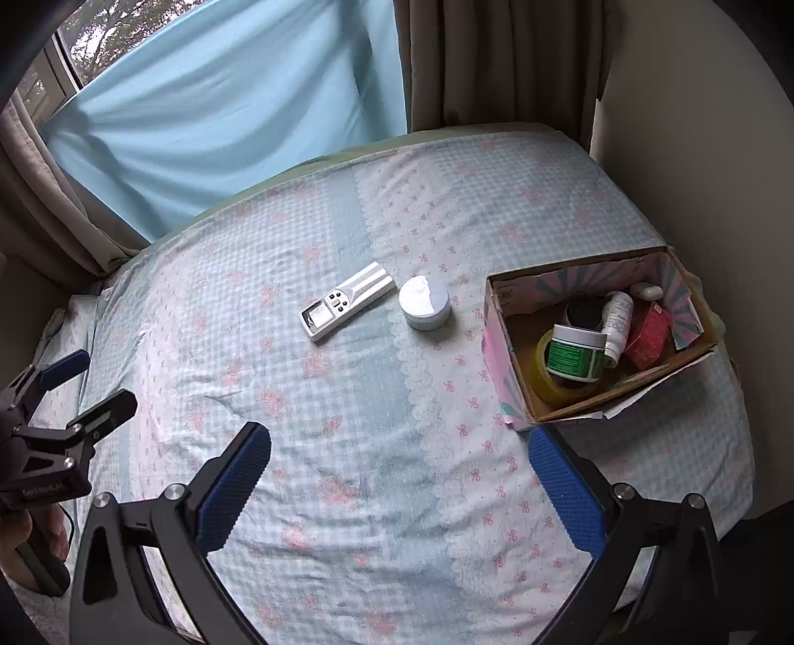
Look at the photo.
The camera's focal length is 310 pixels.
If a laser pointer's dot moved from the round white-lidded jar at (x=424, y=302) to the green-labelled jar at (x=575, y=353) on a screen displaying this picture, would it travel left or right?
right
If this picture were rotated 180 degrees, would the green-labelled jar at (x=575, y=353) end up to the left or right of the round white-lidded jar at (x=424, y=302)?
left
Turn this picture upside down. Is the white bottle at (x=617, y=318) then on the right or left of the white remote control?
left
